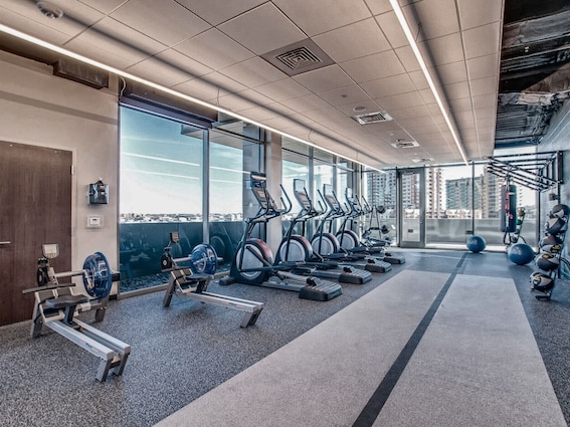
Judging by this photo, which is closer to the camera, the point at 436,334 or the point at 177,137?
the point at 436,334

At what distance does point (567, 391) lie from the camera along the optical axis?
2.27 metres

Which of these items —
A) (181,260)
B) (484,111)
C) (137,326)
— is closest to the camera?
(137,326)

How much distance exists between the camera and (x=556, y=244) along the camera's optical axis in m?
4.81

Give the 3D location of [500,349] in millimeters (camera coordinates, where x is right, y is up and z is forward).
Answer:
(2011, -1268, 2990)

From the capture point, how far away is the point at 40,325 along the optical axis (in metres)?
3.51

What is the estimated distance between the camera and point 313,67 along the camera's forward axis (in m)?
4.14

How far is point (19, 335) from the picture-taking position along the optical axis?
3596 millimetres

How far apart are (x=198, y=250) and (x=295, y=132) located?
11.9ft

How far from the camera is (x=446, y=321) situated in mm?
3785

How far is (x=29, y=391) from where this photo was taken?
243cm

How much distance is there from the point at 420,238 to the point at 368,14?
994cm

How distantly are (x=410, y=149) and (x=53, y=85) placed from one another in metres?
7.87

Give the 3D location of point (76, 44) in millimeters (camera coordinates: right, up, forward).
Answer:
(-2280, 1853, 3665)

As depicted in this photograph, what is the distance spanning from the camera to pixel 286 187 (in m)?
9.03

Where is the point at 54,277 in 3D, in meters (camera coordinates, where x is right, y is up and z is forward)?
(-2.45, -0.69, 3.57)

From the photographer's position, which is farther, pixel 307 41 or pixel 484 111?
pixel 484 111

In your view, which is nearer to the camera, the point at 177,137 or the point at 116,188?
the point at 116,188

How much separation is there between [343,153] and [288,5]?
6.63 metres

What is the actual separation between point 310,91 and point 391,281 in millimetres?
3647

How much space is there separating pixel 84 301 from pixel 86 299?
3cm

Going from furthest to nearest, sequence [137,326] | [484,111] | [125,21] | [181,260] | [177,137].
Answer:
[177,137] → [484,111] → [181,260] → [137,326] → [125,21]

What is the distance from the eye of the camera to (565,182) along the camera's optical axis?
6.06 m
